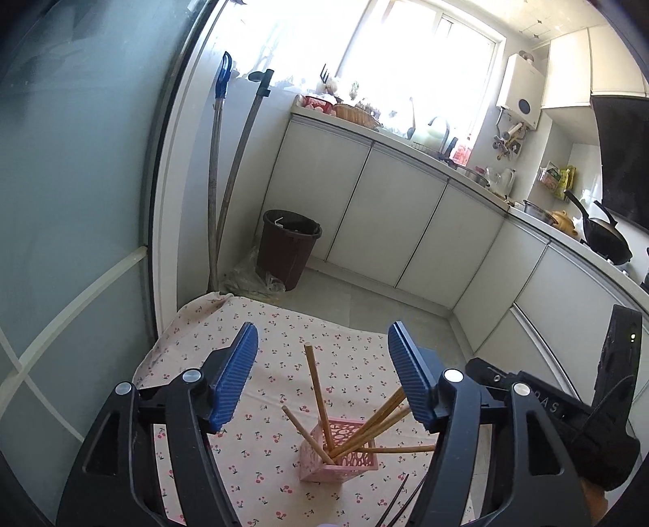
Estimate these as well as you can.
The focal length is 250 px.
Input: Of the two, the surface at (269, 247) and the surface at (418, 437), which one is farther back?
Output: The surface at (269, 247)
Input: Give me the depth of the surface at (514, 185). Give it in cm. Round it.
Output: 134 cm
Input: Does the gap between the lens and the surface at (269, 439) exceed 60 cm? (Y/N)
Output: N
